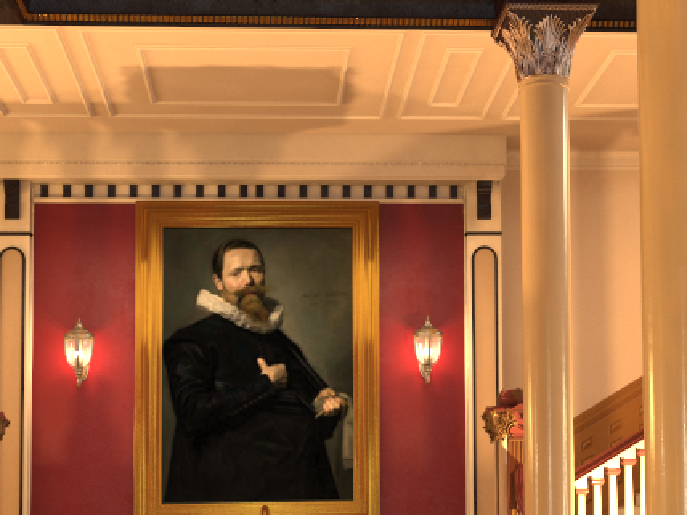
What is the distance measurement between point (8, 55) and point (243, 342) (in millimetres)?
3880

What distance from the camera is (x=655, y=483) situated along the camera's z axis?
21.3ft

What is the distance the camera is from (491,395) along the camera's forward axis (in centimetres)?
1452

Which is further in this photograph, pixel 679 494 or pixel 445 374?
pixel 445 374

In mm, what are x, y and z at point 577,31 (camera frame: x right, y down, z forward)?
(1641, -1583, 10186)

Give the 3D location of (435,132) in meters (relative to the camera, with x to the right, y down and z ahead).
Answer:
(0.94, -1.26, 14.69)

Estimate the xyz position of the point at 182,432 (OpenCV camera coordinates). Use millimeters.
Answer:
(-1641, 1811, 14372)

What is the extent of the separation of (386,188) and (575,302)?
94.5 inches

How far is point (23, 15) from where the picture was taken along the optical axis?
10431 millimetres

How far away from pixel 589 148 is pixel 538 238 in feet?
18.5

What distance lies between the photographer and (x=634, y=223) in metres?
15.4

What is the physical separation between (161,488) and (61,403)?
1356 millimetres

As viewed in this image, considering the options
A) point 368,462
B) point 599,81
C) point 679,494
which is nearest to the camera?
point 679,494

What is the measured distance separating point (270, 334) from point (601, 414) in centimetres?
366

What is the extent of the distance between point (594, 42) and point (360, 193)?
3.64 m

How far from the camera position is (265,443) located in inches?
567

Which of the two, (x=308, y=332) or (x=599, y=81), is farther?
(x=308, y=332)

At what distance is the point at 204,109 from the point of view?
45.6 feet

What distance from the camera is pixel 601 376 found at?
14983mm

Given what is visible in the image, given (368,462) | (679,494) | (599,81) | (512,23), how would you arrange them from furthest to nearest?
(368,462) → (599,81) → (512,23) → (679,494)

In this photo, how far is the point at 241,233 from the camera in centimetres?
1483

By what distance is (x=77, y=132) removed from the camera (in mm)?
14559
